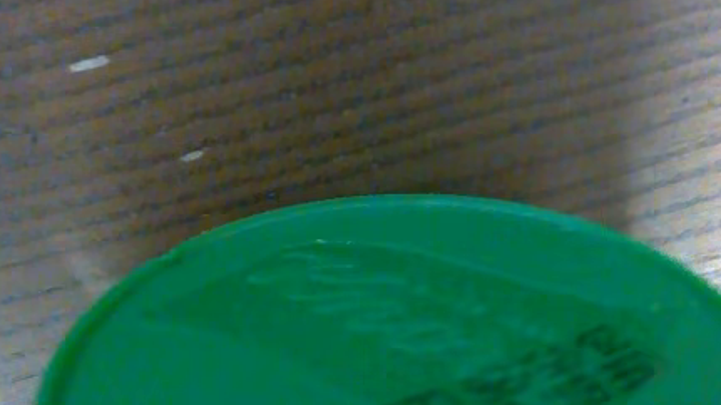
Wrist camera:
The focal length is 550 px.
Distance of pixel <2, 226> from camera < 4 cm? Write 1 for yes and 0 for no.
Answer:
0
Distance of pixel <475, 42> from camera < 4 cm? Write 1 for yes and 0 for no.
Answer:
0
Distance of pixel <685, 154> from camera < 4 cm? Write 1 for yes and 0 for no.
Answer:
0
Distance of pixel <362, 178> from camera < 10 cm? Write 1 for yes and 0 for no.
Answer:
1
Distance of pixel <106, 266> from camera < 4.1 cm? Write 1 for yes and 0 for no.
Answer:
0
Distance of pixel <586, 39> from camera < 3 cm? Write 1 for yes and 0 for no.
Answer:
0
